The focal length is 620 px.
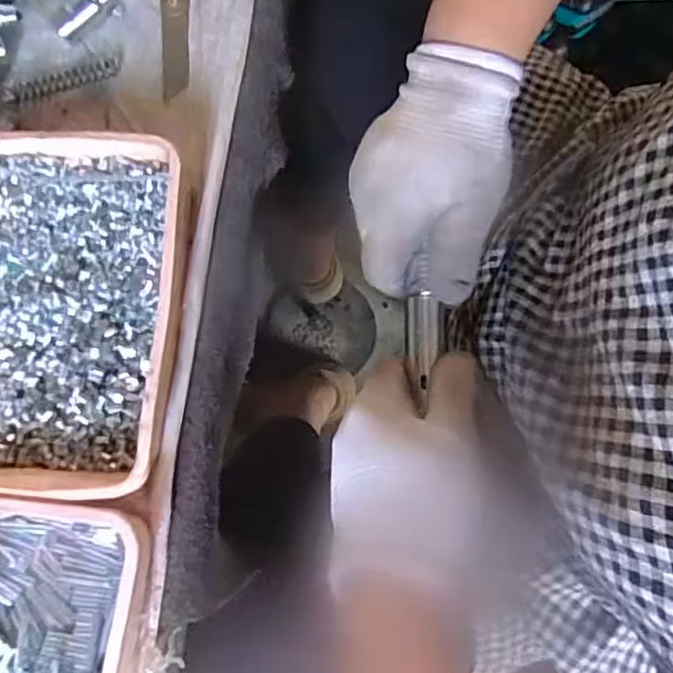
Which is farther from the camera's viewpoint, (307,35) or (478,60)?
(307,35)

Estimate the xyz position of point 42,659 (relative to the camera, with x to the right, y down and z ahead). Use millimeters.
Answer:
(-157, 171, 373)

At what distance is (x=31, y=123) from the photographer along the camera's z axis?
0.409 m

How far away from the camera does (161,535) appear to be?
37.5 centimetres

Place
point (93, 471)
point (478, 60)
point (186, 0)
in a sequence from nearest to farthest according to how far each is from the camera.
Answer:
point (478, 60) → point (93, 471) → point (186, 0)

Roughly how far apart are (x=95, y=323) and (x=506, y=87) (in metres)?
0.270

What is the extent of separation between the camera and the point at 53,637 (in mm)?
375

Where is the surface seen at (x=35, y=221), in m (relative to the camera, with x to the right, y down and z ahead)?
(-0.182, -0.072, 0.384)

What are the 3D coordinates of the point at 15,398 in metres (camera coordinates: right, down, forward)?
(-0.184, 0.033, 0.380)

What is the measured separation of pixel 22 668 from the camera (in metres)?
0.374

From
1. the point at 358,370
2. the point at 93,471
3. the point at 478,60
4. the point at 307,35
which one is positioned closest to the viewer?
the point at 478,60

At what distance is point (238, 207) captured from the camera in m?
0.397

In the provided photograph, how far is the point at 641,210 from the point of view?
233 mm

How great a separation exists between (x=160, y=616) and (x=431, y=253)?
0.832ft

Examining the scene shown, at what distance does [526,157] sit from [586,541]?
32.3 centimetres

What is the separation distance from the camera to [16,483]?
353 mm

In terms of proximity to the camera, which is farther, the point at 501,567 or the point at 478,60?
the point at 501,567

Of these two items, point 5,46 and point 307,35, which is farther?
point 307,35

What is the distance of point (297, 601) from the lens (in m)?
0.609

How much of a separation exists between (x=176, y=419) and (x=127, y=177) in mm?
148

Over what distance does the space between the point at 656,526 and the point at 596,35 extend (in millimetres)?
652

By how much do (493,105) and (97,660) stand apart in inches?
14.15

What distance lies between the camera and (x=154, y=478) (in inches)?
14.86
